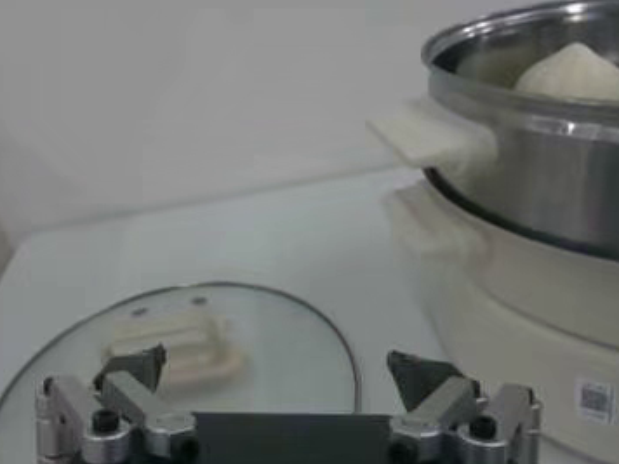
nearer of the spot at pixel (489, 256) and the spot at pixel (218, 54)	The spot at pixel (489, 256).
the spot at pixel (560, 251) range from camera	0.289 metres.
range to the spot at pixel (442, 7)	0.663 metres.
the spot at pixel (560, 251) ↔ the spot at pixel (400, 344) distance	0.197 metres.
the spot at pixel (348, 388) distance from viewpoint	0.425 metres.
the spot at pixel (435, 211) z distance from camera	0.360 metres.
